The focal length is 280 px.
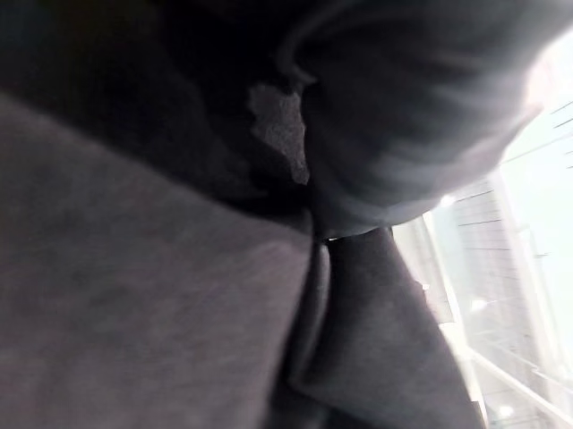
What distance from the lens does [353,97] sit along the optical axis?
0.06 m

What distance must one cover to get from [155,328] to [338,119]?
6.4cm

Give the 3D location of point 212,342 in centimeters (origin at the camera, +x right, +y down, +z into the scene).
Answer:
(-1.9, 2.6, 6.4)

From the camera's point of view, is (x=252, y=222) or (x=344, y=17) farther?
(x=252, y=222)

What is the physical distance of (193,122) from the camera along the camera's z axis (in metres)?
0.08

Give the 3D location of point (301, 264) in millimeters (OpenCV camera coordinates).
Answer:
(2, 10, 79)

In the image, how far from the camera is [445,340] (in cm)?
8.9

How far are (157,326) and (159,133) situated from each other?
2.04 inches

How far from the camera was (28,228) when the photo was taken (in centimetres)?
6.1

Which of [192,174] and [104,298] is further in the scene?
[192,174]

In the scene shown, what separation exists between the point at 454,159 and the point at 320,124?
0.03 metres

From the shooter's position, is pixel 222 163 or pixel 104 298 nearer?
pixel 104 298

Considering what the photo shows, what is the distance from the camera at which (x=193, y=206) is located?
7.4 cm

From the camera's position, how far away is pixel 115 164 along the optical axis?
0.07 metres

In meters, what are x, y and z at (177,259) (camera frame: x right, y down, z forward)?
(-0.028, 0.007, 0.068)

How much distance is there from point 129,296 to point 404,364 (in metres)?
0.07

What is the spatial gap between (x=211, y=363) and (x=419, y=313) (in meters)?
0.06

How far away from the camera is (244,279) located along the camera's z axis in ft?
0.23

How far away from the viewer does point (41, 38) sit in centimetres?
6.6

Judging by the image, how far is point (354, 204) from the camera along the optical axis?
8.0 centimetres

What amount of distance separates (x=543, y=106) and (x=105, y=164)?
0.341 ft
